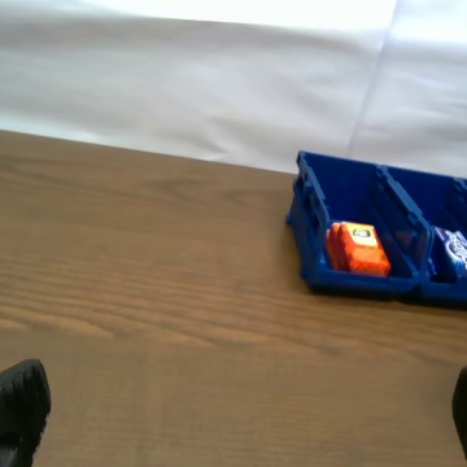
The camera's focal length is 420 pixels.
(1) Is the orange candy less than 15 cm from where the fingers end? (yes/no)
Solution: No
